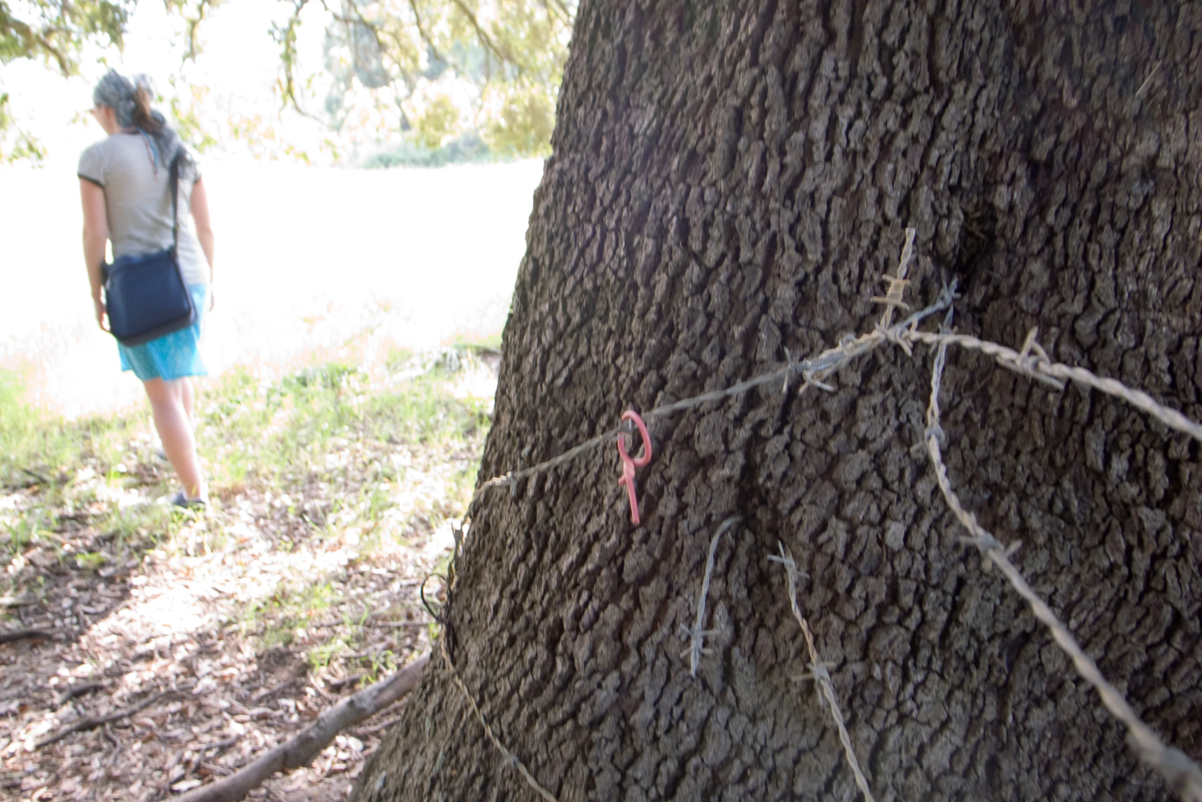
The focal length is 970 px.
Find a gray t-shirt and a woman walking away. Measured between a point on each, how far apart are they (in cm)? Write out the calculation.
Gray t-shirt: pixel (142, 202), depth: about 351.0 cm
Woman walking away: pixel (147, 229), depth: about 354.6 cm
Gap in the image plane: about 8.9 cm
Depth gap = 354.6 - 351.0 = 3.6 cm
Straight-line distance = sqrt(gap in the image plane^2 + depth gap^2) = sqrt(8.9^2 + 3.6^2) = 9.6 cm
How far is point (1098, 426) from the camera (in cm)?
160.4
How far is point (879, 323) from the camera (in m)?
1.643
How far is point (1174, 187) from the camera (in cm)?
152.5
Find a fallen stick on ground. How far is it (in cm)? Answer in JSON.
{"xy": [100, 719], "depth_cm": 302.5}
